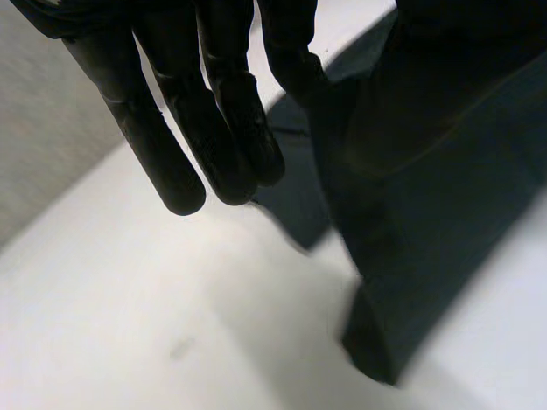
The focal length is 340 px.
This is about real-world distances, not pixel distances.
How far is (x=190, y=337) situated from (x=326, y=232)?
160 millimetres

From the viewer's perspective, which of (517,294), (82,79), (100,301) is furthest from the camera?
(82,79)

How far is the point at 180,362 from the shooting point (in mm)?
302

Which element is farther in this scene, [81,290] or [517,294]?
[81,290]

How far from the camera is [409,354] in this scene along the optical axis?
22.2cm

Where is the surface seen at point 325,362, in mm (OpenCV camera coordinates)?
(37, 113, 245)

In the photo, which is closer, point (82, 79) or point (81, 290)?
point (81, 290)

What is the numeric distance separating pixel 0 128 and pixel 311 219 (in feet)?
2.06

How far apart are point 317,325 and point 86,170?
66.0 centimetres

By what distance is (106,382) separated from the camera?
0.33 m

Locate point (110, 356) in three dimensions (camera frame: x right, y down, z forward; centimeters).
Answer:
(-16.6, 15.5, 34.6)

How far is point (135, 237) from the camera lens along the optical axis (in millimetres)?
476

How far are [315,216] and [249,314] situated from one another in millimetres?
114

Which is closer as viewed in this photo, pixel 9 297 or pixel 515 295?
pixel 515 295

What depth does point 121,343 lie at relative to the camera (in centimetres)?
35.1

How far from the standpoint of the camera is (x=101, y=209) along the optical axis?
0.58 metres

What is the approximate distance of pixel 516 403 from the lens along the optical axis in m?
0.18

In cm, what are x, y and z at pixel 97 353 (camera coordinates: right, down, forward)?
(-18.5, 15.7, 35.7)

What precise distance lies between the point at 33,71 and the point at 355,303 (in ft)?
2.29

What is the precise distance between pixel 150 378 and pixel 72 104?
0.59m

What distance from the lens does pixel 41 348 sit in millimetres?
406

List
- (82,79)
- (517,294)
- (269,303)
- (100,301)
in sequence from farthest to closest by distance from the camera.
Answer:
(82,79) → (100,301) → (269,303) → (517,294)

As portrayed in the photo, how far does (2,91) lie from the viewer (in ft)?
2.00
